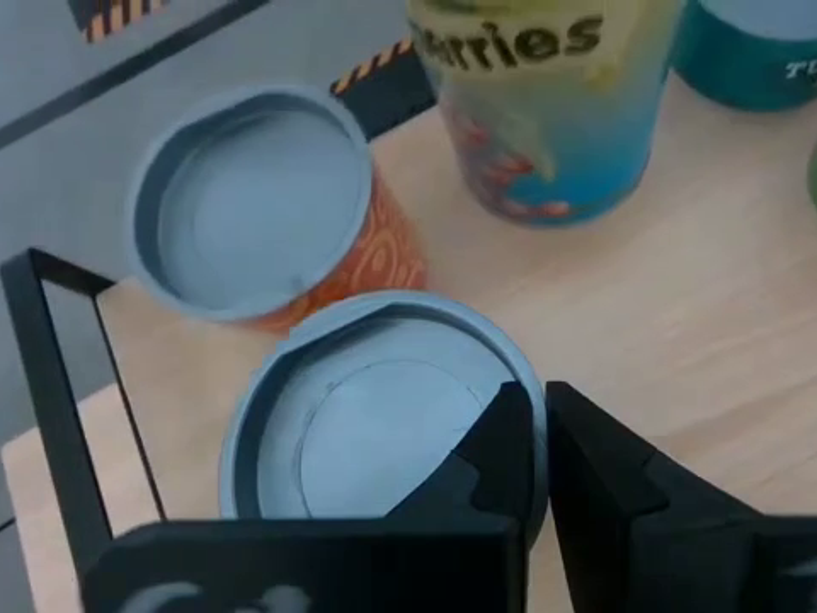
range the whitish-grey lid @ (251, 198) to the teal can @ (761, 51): 15.0 cm.
